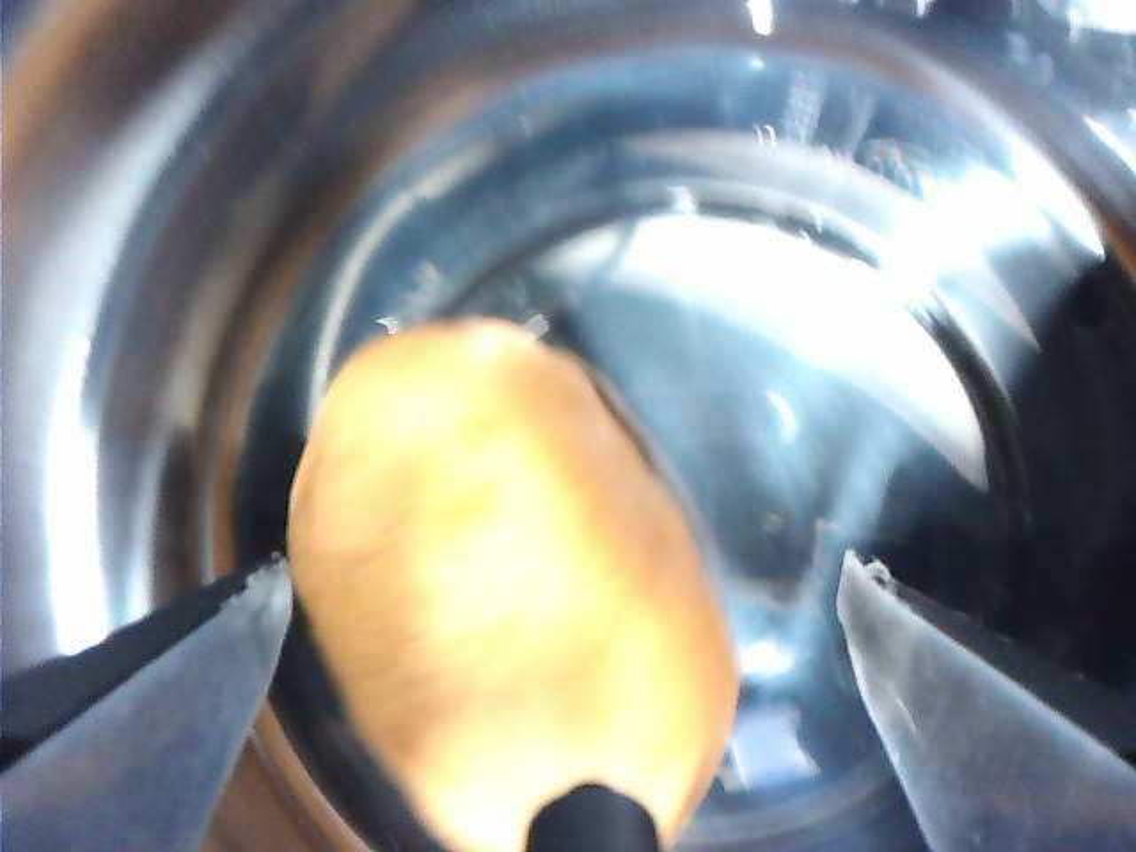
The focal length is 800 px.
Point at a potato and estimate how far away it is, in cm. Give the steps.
Pixel: (506, 588)
Edge pixels: (389, 336), (591, 779)
Apparent size = √((591 - 389)² + (779 - 336)²) = 487 px
Real size ≈ 6.4 cm
Depth = focal length × real size / apparent size = 800 × 6.4 / 487 = 10.5 cm
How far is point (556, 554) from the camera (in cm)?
9.9
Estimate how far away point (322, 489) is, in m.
0.11
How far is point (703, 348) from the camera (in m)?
0.18
